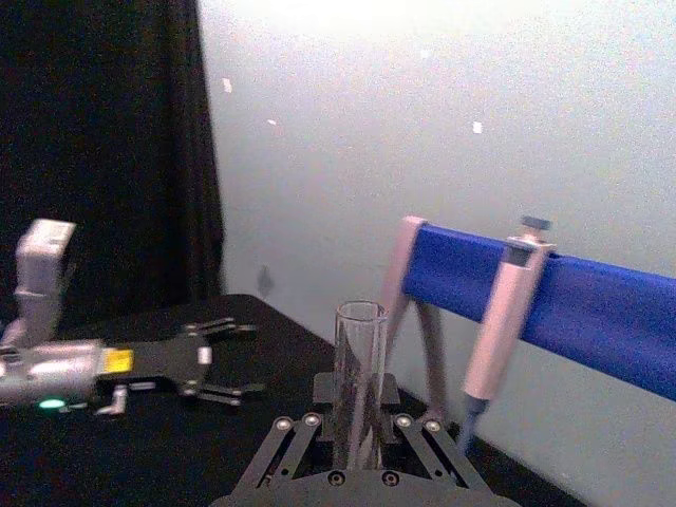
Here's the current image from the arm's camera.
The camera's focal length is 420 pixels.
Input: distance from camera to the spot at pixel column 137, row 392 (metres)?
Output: 0.388 metres
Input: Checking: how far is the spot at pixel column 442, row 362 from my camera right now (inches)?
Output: 18.9 inches
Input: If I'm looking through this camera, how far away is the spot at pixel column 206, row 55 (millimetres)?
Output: 938 millimetres
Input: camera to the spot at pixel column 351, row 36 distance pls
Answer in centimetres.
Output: 57.9 centimetres
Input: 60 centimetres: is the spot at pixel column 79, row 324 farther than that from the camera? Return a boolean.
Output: True
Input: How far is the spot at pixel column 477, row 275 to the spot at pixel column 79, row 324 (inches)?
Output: 34.8 inches
